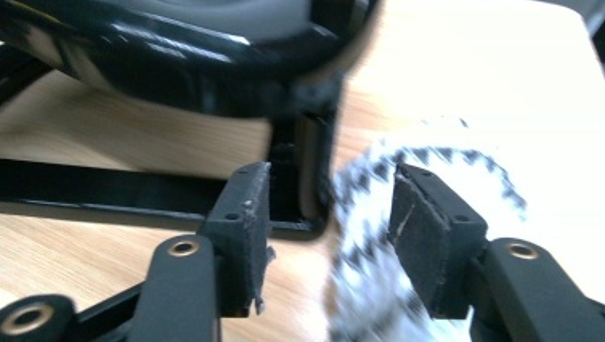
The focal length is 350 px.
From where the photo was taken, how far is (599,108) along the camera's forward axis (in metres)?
0.283

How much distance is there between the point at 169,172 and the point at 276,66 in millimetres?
118

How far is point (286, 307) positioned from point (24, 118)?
217 millimetres

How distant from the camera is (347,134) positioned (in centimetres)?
24.1

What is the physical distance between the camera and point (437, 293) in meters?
0.079

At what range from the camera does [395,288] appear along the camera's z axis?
15.8 cm

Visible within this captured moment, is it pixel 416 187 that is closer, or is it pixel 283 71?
pixel 416 187

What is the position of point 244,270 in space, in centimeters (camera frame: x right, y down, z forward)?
(-1.3, 2.2, 7.8)

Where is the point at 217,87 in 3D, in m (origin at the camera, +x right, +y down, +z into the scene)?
(-0.028, -0.028, 0.117)

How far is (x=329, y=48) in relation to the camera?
0.121m

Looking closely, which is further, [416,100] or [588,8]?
[588,8]

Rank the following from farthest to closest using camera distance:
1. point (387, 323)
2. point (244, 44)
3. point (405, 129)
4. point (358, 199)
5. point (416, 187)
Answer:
1. point (405, 129)
2. point (358, 199)
3. point (387, 323)
4. point (244, 44)
5. point (416, 187)

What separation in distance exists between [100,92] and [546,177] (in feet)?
1.031

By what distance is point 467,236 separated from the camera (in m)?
0.075

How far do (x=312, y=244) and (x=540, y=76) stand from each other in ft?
0.913

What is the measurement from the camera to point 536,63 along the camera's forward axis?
330 millimetres

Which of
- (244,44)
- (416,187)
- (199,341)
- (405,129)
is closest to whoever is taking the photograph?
(199,341)

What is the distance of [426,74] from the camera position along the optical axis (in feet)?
0.993

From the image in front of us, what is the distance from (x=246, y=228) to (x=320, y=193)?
101mm

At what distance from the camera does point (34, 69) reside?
0.851 ft

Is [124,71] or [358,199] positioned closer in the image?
[124,71]

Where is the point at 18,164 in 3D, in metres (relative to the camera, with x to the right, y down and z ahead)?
(-0.164, -0.004, 0.199)

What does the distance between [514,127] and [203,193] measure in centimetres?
22.6
